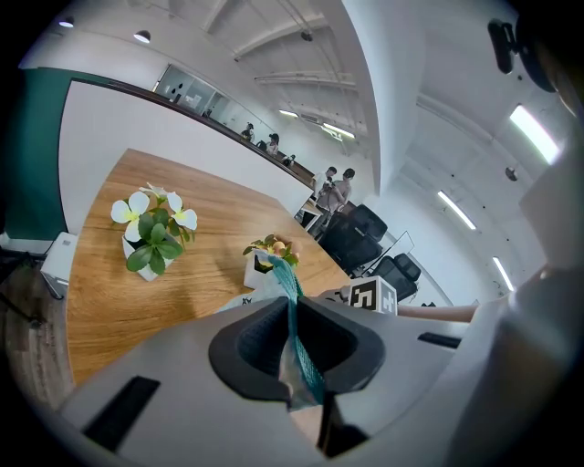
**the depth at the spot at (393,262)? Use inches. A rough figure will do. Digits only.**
52

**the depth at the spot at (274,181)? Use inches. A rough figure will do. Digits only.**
38

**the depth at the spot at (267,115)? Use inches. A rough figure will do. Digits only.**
183

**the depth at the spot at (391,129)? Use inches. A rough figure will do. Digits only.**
58

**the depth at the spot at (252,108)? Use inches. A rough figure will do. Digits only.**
166

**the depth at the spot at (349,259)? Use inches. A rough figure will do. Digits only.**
45

